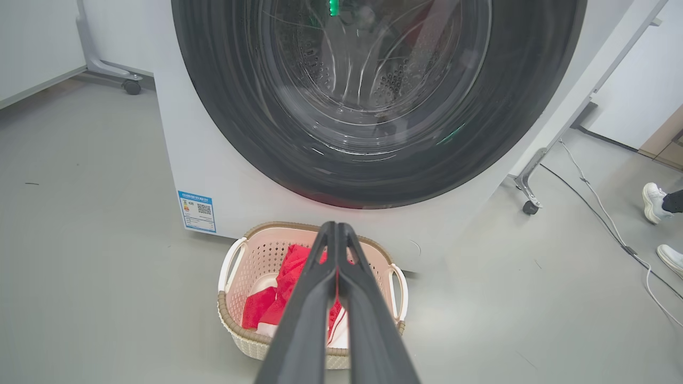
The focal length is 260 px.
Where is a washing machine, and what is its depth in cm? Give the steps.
Position in the image: (352, 107)
Edge pixels: (165, 135), (523, 135)
Span in pixels = 523 − 165 = 358 px
Real span ≈ 55.0 cm
Depth = focal length × real span ÷ span in pixels = 260 × 55.0 ÷ 358 = 39.9 cm
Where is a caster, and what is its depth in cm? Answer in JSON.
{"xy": [131, 86], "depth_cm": 85.5}
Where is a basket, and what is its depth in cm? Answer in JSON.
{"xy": [259, 249], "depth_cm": 48.0}
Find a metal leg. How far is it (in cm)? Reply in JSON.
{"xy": [532, 206], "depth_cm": 111.5}
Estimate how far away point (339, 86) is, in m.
0.392
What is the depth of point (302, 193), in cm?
44.7
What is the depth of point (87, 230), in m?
0.455
